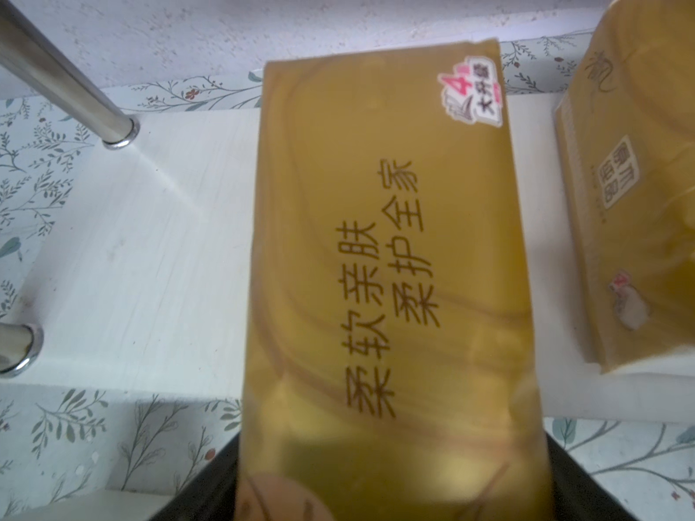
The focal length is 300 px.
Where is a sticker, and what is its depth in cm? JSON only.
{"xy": [471, 94], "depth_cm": 8.6}
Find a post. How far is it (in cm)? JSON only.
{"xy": [65, 90], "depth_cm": 20.0}
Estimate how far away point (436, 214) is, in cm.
7.3
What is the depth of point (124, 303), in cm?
18.7
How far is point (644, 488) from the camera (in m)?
0.181
